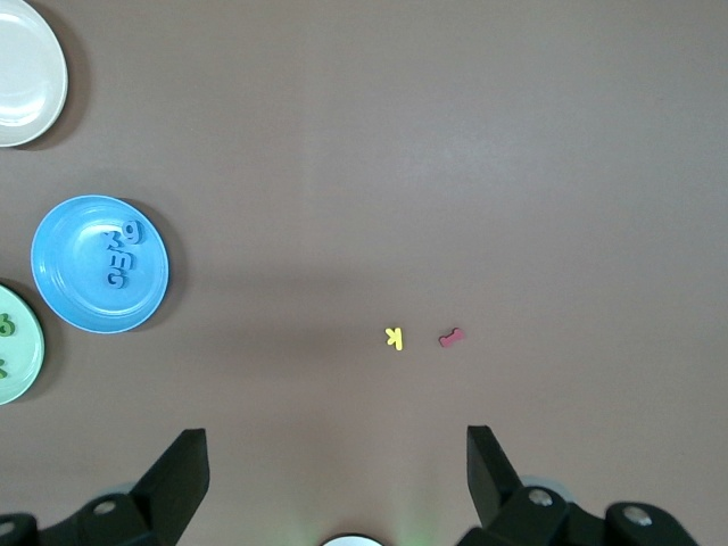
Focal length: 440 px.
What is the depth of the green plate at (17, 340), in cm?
67.8
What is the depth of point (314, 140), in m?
0.60
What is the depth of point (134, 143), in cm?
61.3
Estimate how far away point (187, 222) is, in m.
0.63
